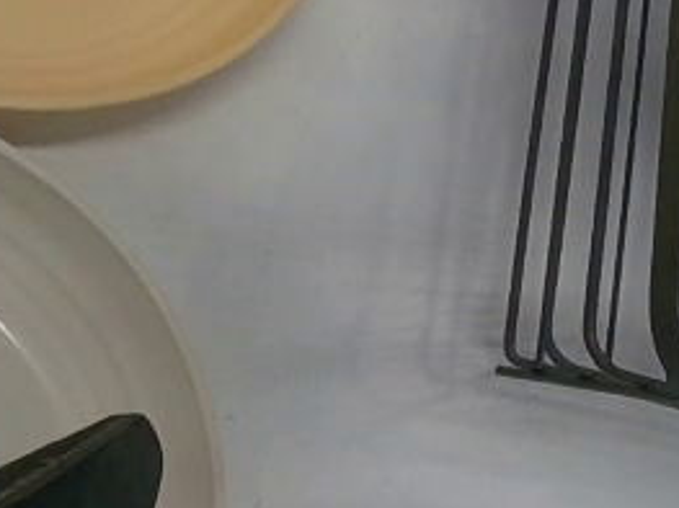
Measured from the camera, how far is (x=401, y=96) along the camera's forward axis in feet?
1.100

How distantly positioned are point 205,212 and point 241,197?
0.012 m

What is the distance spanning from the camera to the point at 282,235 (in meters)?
0.308

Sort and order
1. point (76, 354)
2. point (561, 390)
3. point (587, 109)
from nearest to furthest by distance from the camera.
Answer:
point (76, 354) → point (561, 390) → point (587, 109)

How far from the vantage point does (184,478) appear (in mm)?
268

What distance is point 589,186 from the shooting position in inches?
14.37

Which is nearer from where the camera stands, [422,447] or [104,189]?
[104,189]

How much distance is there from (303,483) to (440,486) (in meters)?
0.047

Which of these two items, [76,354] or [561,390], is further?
[561,390]

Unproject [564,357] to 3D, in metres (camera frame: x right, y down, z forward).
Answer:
(0.079, 0.036, 0.346)

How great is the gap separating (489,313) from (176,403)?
115 mm

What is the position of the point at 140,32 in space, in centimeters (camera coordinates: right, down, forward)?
(-5.4, -6.1, 29.5)

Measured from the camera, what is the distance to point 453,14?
1.150 ft

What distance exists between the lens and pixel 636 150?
0.378m

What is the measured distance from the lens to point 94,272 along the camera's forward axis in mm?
269

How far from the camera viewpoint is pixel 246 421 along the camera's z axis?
0.293 metres

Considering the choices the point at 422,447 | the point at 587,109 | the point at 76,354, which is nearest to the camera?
the point at 76,354

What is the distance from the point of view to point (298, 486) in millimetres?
296

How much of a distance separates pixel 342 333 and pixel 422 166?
0.210ft

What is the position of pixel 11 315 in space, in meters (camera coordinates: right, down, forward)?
(-0.082, 0.016, 0.269)

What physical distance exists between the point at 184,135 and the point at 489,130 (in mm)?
108

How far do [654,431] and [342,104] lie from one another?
16.6 centimetres

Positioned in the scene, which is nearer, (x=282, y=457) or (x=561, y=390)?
(x=282, y=457)
